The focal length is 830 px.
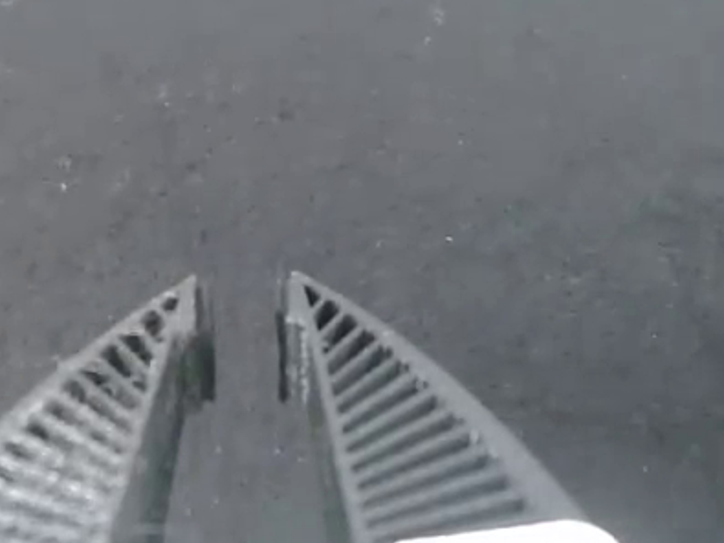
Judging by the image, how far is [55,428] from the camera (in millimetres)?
101

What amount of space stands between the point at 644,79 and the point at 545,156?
4.7 cm

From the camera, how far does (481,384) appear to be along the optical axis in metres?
0.225

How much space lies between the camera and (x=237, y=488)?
212mm

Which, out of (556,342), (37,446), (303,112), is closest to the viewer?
(37,446)

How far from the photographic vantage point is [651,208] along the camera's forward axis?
252mm

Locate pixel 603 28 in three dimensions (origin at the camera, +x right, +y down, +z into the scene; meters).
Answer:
(0.084, -0.084, 0.292)

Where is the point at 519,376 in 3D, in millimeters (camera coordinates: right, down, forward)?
(41, 27, 226)

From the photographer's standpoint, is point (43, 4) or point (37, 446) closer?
point (37, 446)

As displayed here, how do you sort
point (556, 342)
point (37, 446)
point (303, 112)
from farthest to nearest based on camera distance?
point (303, 112)
point (556, 342)
point (37, 446)

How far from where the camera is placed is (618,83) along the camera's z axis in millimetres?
278

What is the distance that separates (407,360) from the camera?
121 mm

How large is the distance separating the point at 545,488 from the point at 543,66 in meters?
0.209

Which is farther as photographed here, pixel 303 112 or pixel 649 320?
pixel 303 112

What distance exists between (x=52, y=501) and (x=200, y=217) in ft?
0.557

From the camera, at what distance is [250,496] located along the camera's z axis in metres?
0.211

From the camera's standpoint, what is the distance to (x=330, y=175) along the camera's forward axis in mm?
262

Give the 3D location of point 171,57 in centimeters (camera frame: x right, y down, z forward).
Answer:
(-6.9, -7.8, 29.3)

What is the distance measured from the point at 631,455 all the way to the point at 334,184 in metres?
0.112

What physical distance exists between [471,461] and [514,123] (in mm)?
183

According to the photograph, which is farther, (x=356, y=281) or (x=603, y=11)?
(x=603, y=11)

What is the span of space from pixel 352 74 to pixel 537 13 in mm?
71

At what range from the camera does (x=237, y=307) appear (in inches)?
9.36
